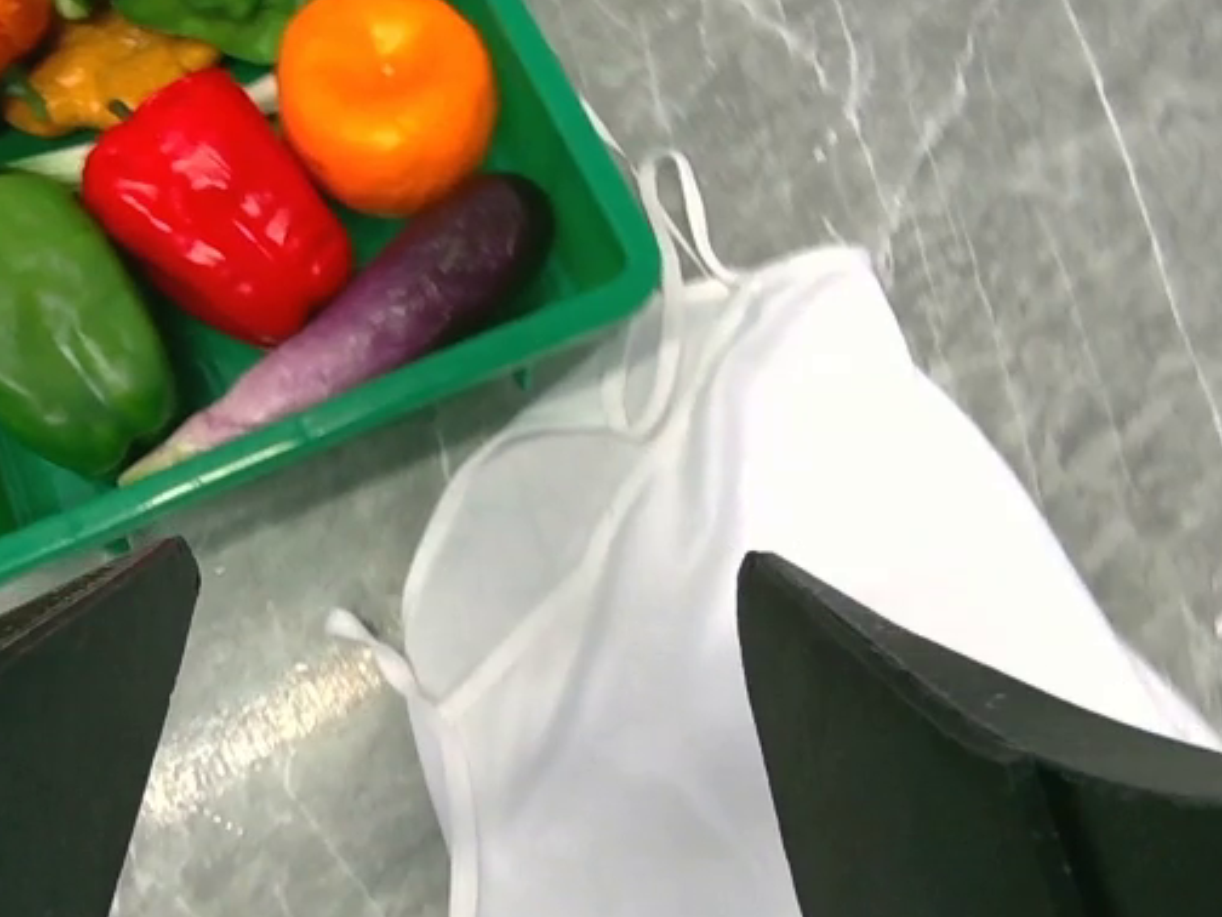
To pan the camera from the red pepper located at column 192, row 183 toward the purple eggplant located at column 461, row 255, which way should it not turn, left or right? left
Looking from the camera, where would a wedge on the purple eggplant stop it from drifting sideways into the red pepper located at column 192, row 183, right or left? left
